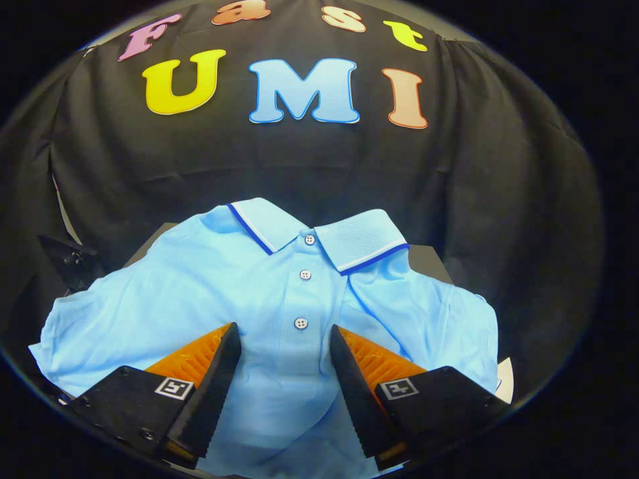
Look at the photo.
From this vantage point, how far off is the light blue polo shirt @ (230, 292) (mm)? Tell me briefly. 148 mm.
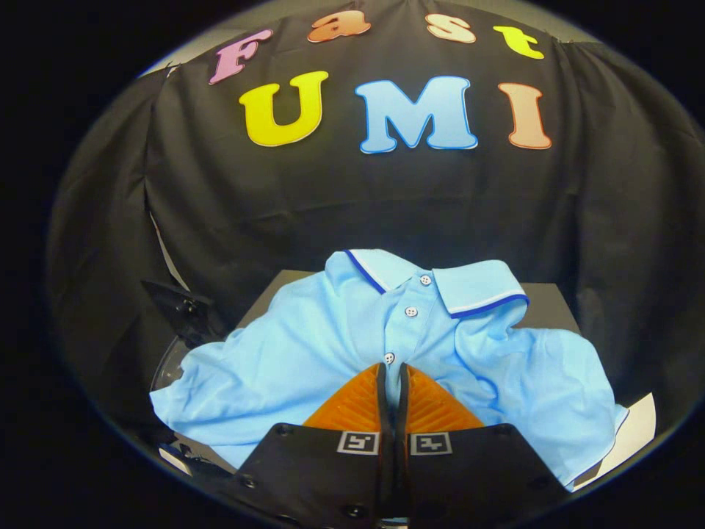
From this vantage point, how far off is the shirt @ (334, 345) (mm)? Tell me briefly. 168 mm.
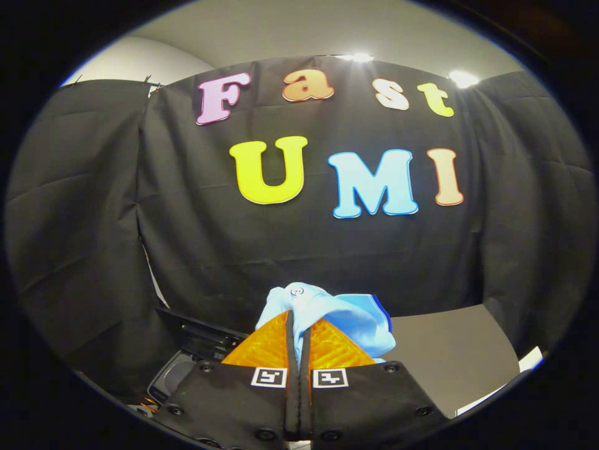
From this vantage point, how far off is the surface at (370, 137) (mm)? Tell me briefly. 724 mm.
